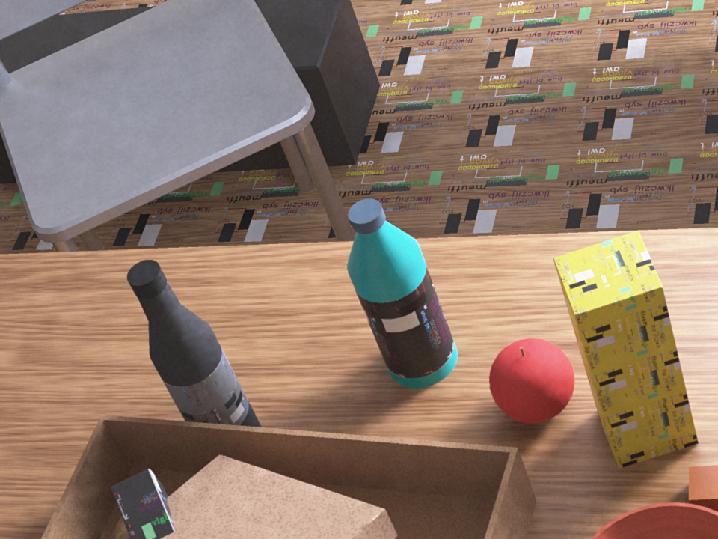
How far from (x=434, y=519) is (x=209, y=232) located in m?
1.623

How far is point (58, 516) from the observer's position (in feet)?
4.966

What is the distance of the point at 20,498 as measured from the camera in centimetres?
164.2

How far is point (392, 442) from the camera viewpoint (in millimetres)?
1463

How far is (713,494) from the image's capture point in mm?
1404

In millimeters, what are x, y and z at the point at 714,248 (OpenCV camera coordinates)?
(332, -20, 1615)

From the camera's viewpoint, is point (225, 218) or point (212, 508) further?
point (225, 218)

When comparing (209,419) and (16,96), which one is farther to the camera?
(16,96)

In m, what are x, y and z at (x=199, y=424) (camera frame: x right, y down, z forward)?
(-0.142, 0.138, 1.539)

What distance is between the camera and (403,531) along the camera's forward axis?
4.879ft

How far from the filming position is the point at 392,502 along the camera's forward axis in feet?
4.959

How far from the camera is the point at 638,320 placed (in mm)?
1351

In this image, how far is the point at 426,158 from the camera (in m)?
3.026

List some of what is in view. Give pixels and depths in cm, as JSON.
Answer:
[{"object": "bottle", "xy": [399, 299], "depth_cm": 151.4}]

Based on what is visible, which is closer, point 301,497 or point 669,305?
point 301,497

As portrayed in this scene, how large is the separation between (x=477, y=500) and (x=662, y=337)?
0.232 m

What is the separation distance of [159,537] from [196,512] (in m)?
0.037

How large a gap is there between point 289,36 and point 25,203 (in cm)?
67.7
